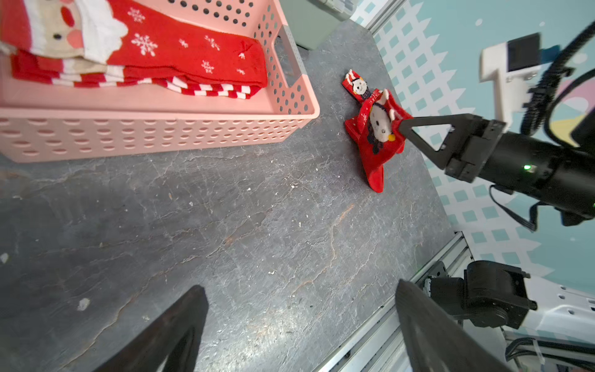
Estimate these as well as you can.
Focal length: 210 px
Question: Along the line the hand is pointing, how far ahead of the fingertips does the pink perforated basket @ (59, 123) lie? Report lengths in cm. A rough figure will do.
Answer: roughly 8 cm

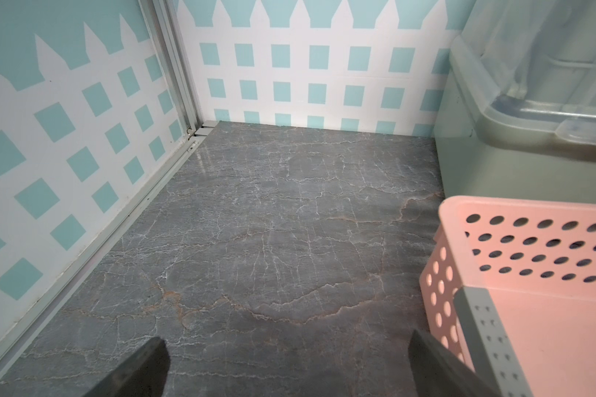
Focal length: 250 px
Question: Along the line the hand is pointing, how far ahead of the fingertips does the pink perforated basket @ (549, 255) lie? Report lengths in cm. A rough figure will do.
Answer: roughly 8 cm

